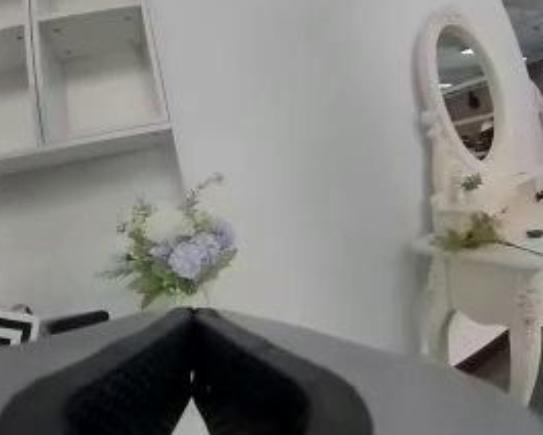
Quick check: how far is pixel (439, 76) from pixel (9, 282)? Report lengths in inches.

My estimate is 66.4 inches.

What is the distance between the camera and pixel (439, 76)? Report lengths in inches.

44.4 inches or so.

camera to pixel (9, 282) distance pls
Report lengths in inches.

That's 28.1 inches.

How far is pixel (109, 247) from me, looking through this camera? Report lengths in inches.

It's 32.4 inches away.

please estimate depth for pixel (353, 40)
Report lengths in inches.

That's 39.8 inches.

